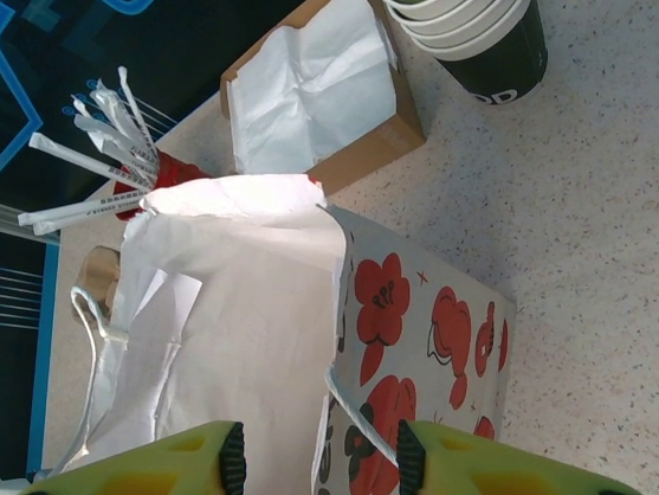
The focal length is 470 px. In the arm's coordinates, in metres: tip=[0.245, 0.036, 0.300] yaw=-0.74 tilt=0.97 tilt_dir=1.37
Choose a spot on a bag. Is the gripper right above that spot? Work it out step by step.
Bag: pixel (252, 289)
Where the gripper would land: (579, 428)
Offset right in the picture ~ -0.120 m
Offset up in the picture ~ 0.077 m
Picture right, in the arm's axes = (cos(yaw), sin(yaw)) = (cos(-0.74), sin(-0.74)) = (0.738, -0.674)
Picture up, in the arm's axes = (-sin(yaw), cos(yaw)) = (0.674, 0.738)
Move = offset right * picture right + offset up * picture up = -0.120 * (0.738, -0.674) + 0.077 * (0.674, 0.738) = (-0.037, 0.138) m
Goal = tip + move = (0.245, 0.036) + (-0.037, 0.138) = (0.208, 0.174) m
Length of the move = sqrt((-0.037)**2 + 0.138**2) = 0.143 m
Lined up (within 0.02 m)? 0.143 >= 0.02, so no
